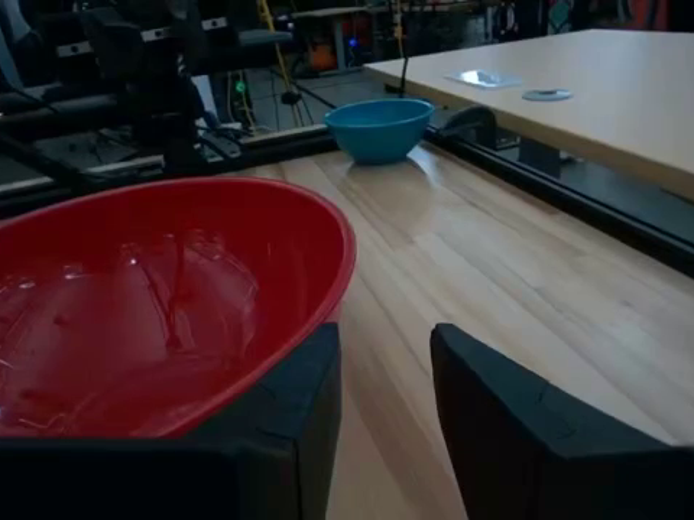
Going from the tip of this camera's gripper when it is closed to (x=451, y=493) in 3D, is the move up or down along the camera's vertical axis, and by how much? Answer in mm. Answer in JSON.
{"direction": "down", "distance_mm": 93}

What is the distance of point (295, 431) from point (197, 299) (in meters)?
0.280

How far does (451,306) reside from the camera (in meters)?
0.355

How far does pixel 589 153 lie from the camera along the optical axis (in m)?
0.557

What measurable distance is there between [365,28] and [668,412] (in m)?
4.672

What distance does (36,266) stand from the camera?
1.017 ft

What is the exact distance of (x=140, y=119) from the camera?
636mm

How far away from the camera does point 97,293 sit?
1.058ft

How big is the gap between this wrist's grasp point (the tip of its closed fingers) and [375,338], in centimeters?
22.5

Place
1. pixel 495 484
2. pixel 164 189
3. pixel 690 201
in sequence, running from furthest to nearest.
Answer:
1. pixel 690 201
2. pixel 164 189
3. pixel 495 484

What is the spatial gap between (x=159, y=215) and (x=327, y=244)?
15.1 cm

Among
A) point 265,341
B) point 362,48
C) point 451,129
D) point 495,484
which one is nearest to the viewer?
point 495,484

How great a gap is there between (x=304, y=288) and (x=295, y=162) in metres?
0.469

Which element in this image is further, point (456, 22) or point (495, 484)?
point (456, 22)

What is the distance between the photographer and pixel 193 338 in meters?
0.318

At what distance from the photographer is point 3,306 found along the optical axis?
0.957ft

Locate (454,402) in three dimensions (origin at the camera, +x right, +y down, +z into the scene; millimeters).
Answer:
(21, 27, 90)

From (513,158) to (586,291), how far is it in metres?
0.312

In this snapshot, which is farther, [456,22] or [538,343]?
[456,22]

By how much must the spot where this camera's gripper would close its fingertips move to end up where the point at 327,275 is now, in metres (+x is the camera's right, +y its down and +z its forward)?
(-0.019, -0.011, 0.136)

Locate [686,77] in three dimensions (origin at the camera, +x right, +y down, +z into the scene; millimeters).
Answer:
(550, -297, 766)

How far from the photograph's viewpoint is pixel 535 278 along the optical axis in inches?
14.84

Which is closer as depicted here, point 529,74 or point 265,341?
point 265,341

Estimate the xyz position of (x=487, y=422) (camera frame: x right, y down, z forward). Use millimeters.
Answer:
(23, 26, 76)

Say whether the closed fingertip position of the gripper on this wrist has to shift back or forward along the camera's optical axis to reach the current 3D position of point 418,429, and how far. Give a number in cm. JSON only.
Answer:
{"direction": "forward", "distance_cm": 15.0}

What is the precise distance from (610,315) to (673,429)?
0.098 meters

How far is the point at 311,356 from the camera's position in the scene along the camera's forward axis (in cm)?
8.6
